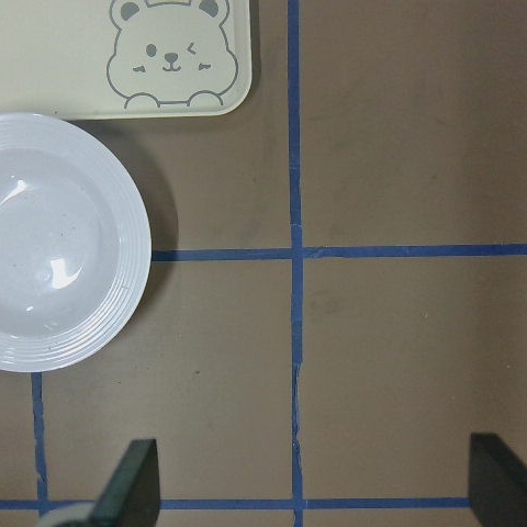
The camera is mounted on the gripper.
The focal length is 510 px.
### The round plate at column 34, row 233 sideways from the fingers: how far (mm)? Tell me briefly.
229 mm left, more or less.

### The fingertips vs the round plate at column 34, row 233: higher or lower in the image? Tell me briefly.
The fingertips are lower in the image.

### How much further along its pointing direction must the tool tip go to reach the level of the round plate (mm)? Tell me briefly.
311 mm in the pointing direction.

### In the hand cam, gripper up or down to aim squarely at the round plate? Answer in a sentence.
It has to go up to point at the round plate.

